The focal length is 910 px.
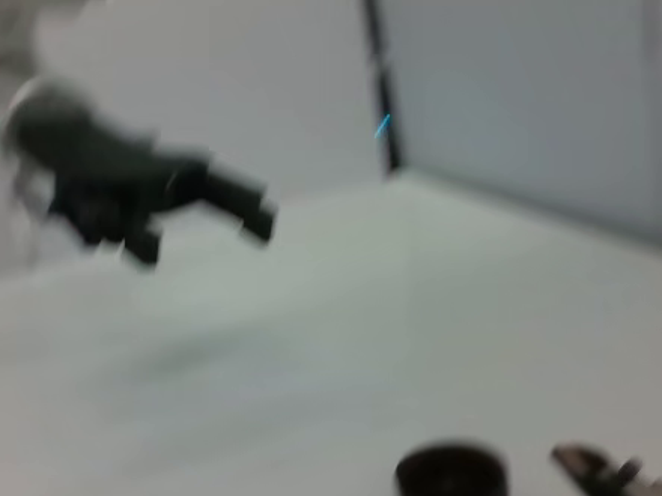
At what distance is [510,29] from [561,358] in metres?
0.37

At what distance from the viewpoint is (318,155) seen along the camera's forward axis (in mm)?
972

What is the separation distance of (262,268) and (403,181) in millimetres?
250

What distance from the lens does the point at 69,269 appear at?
818 mm

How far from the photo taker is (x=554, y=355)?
0.55m

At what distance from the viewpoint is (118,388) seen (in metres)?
0.58

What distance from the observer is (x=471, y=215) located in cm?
81.6

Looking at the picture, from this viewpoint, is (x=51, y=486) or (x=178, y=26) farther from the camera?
(x=178, y=26)

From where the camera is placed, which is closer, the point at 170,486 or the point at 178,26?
the point at 170,486

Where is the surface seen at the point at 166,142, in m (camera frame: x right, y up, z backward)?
(-0.160, 0.103, -0.885)

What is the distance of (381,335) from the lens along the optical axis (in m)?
0.60

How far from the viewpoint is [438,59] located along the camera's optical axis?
924 millimetres

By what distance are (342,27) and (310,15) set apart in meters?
0.04

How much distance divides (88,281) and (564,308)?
15.86 inches

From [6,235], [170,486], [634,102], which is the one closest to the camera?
[170,486]

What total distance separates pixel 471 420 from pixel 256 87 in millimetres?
519

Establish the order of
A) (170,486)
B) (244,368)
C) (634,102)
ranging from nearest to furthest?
(170,486), (244,368), (634,102)

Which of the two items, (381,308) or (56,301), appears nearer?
(381,308)

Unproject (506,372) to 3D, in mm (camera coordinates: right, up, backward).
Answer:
(102, -73, -533)

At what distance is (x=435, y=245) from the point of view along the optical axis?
755mm

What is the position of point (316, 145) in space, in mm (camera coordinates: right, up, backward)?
(-15, 109, -967)

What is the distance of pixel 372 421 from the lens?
49.8 cm

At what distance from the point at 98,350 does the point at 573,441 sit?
1.108 feet
